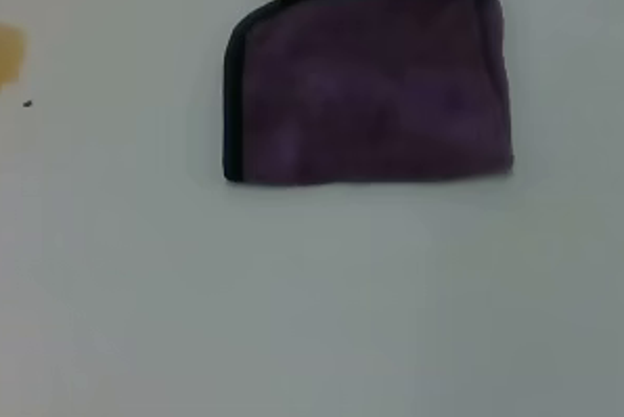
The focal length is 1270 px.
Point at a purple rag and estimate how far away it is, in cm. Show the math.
Position in the image: (369, 80)
Edges: (225, 64), (503, 64)
Apparent size = 503 − 225 = 278 px
Real size ≈ 12.7 cm
Distance from the camera = focal length × real size / apparent size = 1270 × 12.7 / 278 = 58.0 cm
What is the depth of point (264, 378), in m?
0.51
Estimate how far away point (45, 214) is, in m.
0.55
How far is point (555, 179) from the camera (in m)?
0.56
